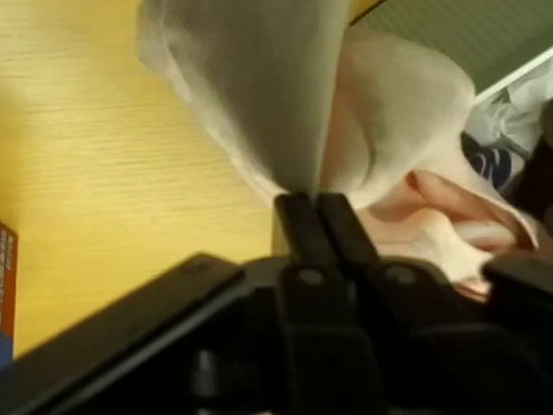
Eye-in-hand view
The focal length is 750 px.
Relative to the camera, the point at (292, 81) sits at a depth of 17.7 cm.
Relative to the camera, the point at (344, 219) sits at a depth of 15.5 cm.
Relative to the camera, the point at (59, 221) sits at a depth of 60.3 cm.
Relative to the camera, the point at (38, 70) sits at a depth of 51.9 cm.
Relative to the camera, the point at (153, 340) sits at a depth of 10.8 cm.
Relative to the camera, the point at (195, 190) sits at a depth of 61.4 cm.
